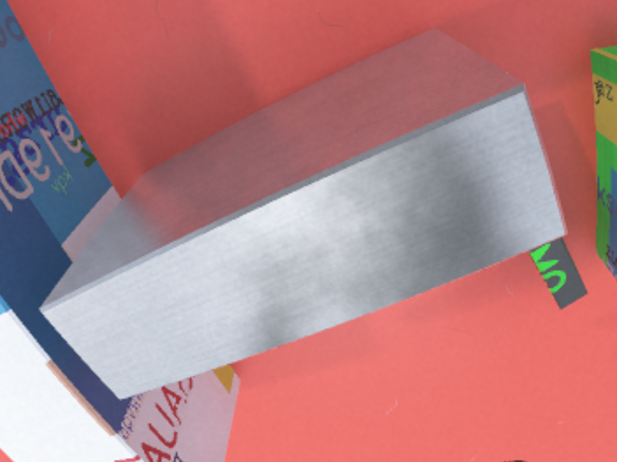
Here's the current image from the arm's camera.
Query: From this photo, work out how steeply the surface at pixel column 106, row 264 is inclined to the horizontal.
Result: 90°
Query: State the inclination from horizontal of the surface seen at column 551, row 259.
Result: 0°
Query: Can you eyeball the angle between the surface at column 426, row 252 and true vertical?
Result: 90°
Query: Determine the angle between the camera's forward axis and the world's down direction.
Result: 29°
